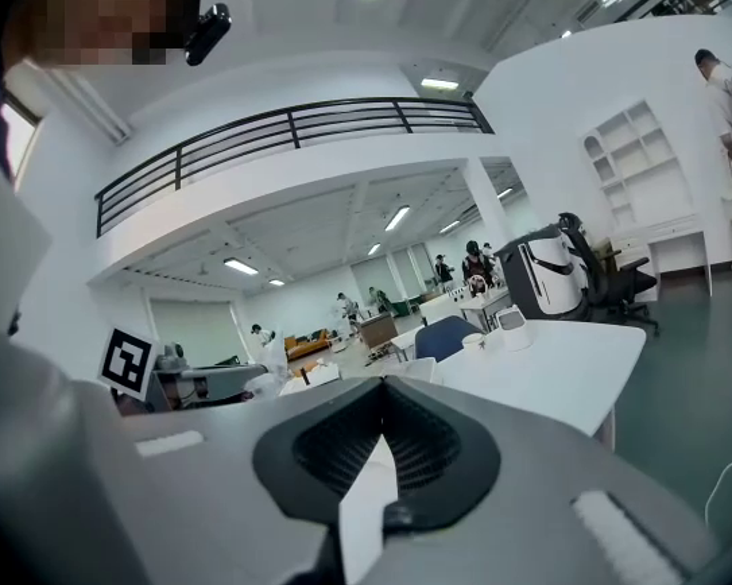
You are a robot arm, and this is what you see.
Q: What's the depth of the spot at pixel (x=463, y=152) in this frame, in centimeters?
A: 215.5 centimeters.
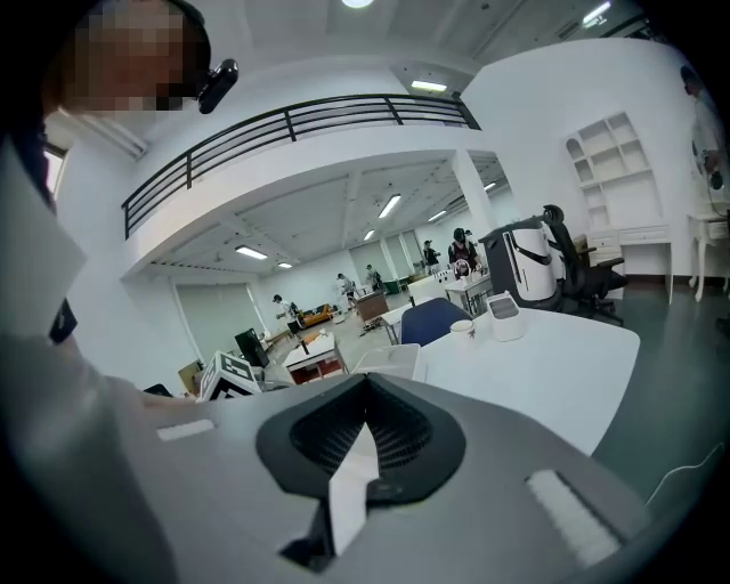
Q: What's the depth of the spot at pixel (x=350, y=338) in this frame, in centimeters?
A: 391.0 centimeters.
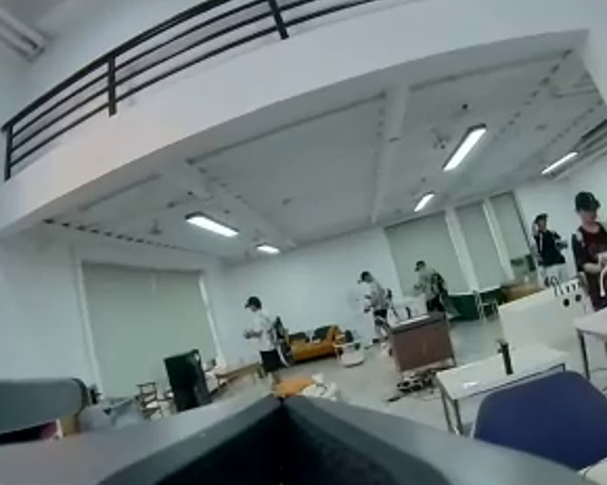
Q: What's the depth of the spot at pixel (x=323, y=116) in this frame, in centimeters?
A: 251.6 centimeters.
